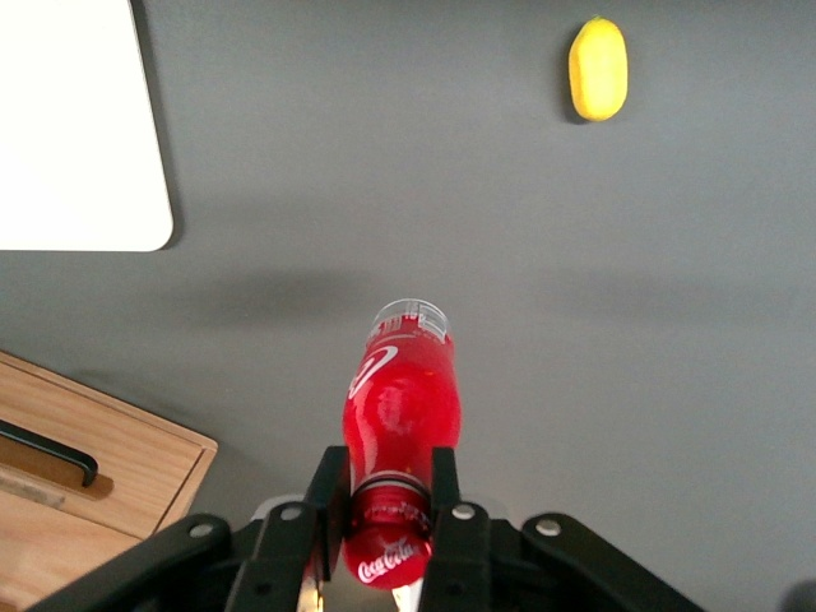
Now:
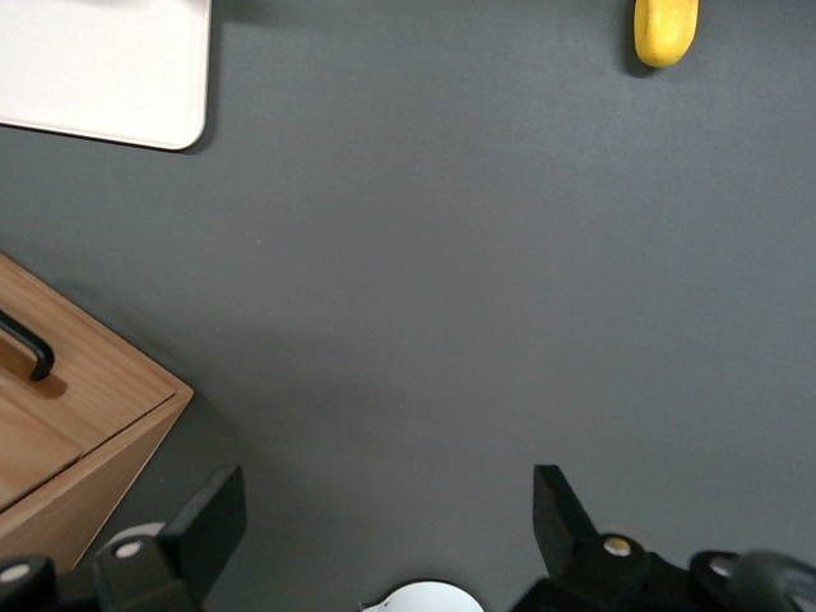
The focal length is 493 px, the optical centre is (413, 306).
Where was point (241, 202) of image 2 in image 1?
[224, 285]
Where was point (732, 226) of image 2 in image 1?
[679, 244]
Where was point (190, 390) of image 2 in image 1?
[214, 443]
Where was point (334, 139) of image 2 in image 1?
[300, 219]
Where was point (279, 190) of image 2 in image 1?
[257, 270]
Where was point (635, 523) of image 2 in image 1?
[610, 485]
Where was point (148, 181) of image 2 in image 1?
[132, 279]
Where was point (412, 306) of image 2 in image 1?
hidden
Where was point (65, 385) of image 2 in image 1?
[111, 480]
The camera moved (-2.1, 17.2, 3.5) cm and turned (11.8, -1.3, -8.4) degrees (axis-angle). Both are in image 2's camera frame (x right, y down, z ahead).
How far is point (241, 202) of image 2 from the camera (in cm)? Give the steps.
In image 1: (224, 285)
Lens distortion: small
With the camera's turn undone = (224, 285) rotated by (-11.8, 1.3, 8.4) degrees = (233, 360)
Disparity in y = 360 − 202 = 158 px
Pixels from centre = 360 − 306 = 54 px
Depth = (focal length × move down − pixels from centre × move ahead) / disparity = (493 × 17.2 − 54 × 3.5) / 158 = (8479.6 − 189) / 158 = 8290.6 / 158 = 52.5 cm
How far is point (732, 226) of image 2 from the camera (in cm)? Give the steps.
In image 1: (679, 244)
Lens distortion: small
With the camera's turn undone = (679, 244) rotated by (-11.8, 1.3, 8.4) degrees = (693, 386)
Disparity in y = 386 − 226 = 160 px
Pixels from centre = 386 − 306 = 80 px
Depth = (focal length × move down − pixels from centre × move ahead) / disparity = (493 × 17.2 − 80 × 3.5) / 160 = (8479.6 − 280) / 160 = 8199.6 / 160 = 51.2 cm
